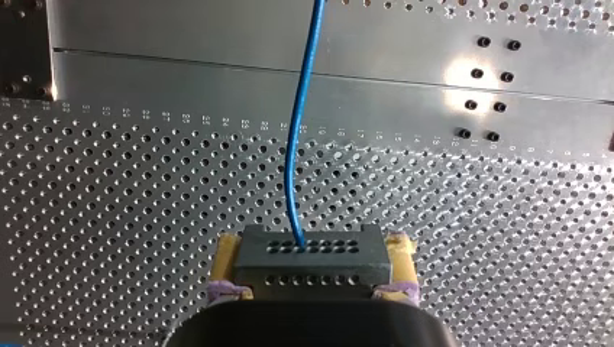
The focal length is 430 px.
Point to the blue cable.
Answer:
(294, 145)

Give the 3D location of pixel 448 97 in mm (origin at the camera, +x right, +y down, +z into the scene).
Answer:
(140, -89, 440)

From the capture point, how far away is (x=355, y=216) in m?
0.479

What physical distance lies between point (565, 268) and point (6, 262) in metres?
0.634

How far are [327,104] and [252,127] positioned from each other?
8.1cm

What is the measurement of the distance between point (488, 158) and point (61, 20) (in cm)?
44.5

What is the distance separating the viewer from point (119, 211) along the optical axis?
0.474 meters

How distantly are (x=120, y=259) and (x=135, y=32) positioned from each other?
0.245 metres

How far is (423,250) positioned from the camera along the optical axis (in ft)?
1.619

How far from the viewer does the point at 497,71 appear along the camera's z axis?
17.05 inches

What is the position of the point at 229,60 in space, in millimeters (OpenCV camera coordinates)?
(-77, -123, 427)

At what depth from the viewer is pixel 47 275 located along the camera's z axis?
0.497m

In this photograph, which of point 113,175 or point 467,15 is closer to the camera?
point 467,15

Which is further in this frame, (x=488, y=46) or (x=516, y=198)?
(x=516, y=198)

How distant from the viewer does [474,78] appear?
0.434 meters

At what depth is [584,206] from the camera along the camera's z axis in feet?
1.570

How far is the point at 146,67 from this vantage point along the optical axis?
1.406 ft
